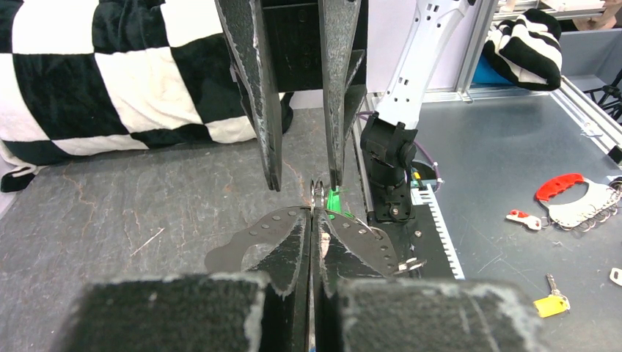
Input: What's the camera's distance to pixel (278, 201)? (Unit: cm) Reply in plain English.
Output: Pixel (278, 201) sits 60.4 centimeters from the camera.
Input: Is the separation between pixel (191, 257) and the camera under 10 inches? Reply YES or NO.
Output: NO
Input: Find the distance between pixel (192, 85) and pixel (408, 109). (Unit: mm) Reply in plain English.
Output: The segment joining pixel (192, 85) and pixel (408, 109) has a length of 391 millimeters.
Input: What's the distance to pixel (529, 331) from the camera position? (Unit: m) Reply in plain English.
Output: The distance from the camera to pixel (529, 331) is 0.030 meters.
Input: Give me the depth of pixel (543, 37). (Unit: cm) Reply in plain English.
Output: From the viewpoint of this photo, pixel (543, 37) is 75.5 centimeters away.
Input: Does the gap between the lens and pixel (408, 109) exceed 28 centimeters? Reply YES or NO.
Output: YES
